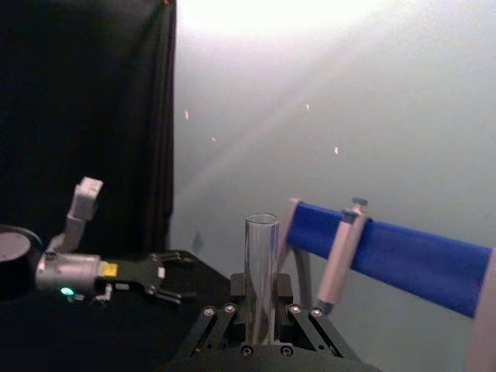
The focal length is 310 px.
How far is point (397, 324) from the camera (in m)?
0.466
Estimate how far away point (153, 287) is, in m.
0.453
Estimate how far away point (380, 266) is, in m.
0.361
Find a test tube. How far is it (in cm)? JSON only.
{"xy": [262, 225], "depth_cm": 14.3}
